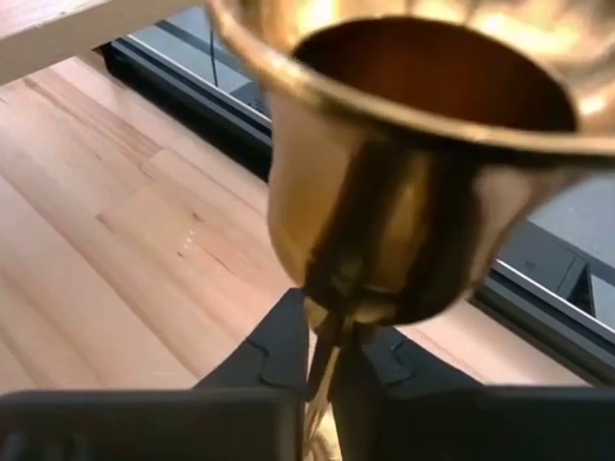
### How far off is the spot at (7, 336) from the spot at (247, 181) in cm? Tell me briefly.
Around 16.6 centimeters, point to point.

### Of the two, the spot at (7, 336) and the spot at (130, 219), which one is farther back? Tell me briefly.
The spot at (130, 219), by depth.

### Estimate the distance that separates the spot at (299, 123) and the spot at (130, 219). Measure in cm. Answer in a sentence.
It's about 23.2 centimeters.

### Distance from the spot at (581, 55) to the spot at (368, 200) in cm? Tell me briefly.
Looks like 4.9 centimeters.

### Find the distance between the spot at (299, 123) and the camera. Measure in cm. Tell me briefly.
5.1 centimeters.

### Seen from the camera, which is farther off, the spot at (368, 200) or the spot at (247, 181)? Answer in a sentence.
It would be the spot at (247, 181).

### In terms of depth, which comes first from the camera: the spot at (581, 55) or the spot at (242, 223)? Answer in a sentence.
The spot at (581, 55) is nearer.

